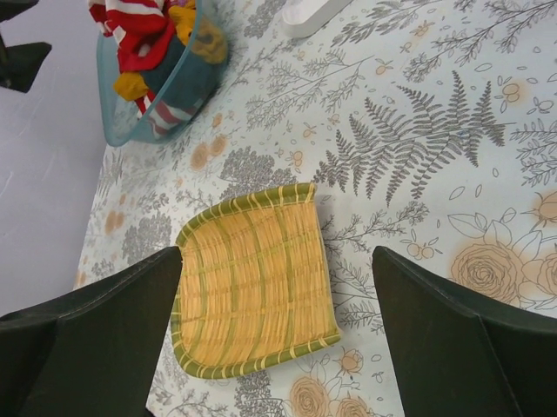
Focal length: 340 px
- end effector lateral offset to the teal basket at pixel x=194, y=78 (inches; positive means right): -4.2
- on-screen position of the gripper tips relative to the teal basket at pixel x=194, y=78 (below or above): below
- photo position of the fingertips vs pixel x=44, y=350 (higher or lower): higher
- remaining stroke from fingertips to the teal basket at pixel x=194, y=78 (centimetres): 32.3
